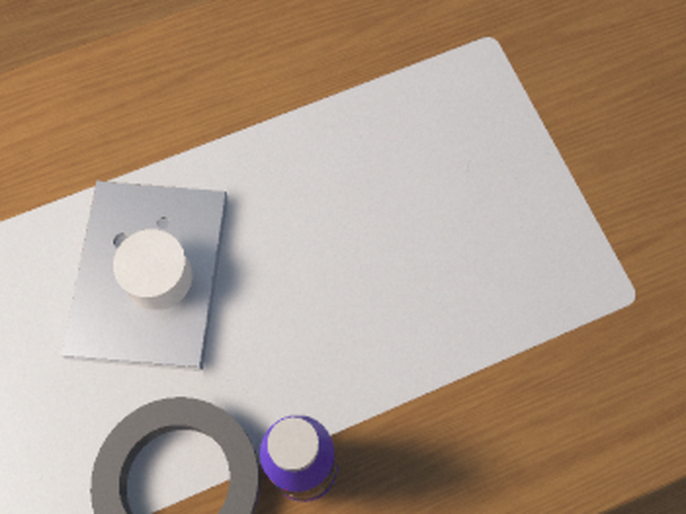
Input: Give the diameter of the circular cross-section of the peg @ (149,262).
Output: 2.0 in
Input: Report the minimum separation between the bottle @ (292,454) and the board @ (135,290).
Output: 3.2 in
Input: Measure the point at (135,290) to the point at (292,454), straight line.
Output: 7.5 in
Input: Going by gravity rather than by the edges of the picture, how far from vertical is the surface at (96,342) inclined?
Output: 90°
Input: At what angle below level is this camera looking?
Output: 72°
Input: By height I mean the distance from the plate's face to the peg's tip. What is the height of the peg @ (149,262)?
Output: 1.4 in
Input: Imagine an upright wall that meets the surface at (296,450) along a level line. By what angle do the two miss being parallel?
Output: 90°
